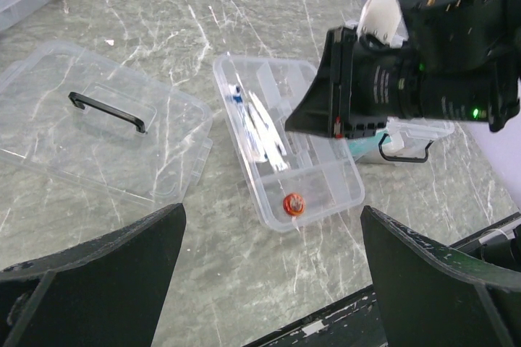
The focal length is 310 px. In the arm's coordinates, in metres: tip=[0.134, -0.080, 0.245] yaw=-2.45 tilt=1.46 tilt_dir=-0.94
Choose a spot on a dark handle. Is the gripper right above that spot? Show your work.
Dark handle: pixel (79, 100)
Going straight down, the gripper lands at: (178, 296)
Gap right in the picture: about -0.144 m
Gap up in the picture: about 0.177 m
Picture right, in the arm's axes = (cos(yaw), sin(yaw)) = (cos(-2.45), sin(-2.45)) = (-0.770, -0.638)
Picture up, in the arm's axes = (-sin(yaw), cos(yaw)) = (0.638, -0.770)
Move = gap right * picture right + gap up * picture up = -0.144 * (-0.770, -0.638) + 0.177 * (0.638, -0.770) = (0.224, -0.044) m
New position = tip + move = (0.134, -0.080) + (0.224, -0.044) = (0.358, -0.124) m
Distance to move = sqrt(0.224^2 + (-0.044)^2) = 0.228 m
Lined up (within 0.02 m)? 0.228 >= 0.02, so no
